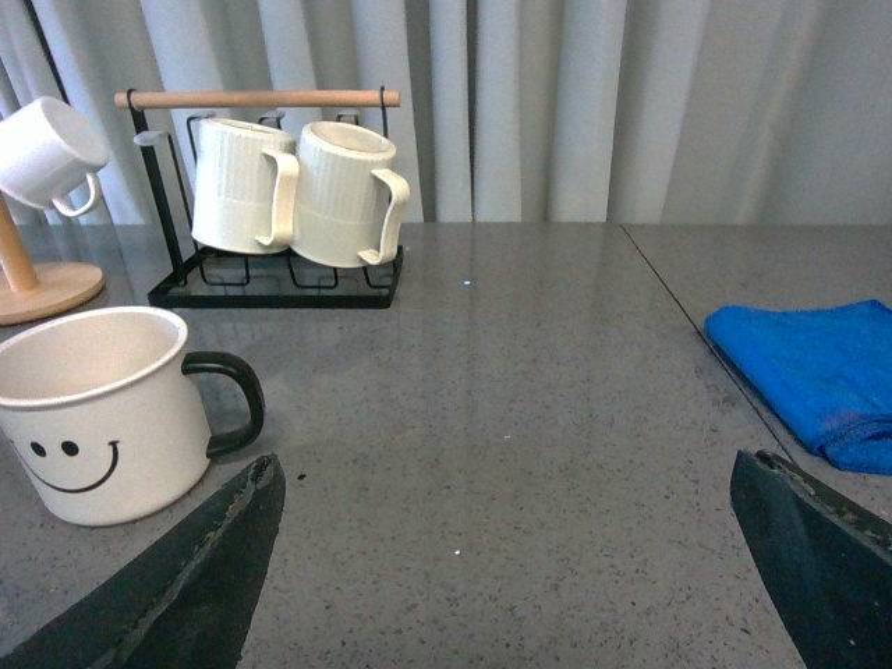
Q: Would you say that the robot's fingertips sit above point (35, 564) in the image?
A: Yes.
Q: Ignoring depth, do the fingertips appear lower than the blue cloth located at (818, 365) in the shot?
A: Yes.
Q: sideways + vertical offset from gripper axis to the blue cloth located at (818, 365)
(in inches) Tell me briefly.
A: Move the gripper 9.9 inches right and 5.4 inches down.
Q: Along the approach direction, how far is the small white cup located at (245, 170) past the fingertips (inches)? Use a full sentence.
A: The along-axis distance from the fingertips to the small white cup located at (245, 170) works out to 14.5 inches.
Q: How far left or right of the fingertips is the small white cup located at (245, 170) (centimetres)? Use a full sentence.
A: The horizontal offset in the image from the tool tip to the small white cup located at (245, 170) is 16.7 centimetres left.
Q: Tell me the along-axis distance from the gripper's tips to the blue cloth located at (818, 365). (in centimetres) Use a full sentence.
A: Counting only the direction the gripper points, the blue cloth located at (818, 365) is ahead of the jaw tips by 24.9 centimetres.
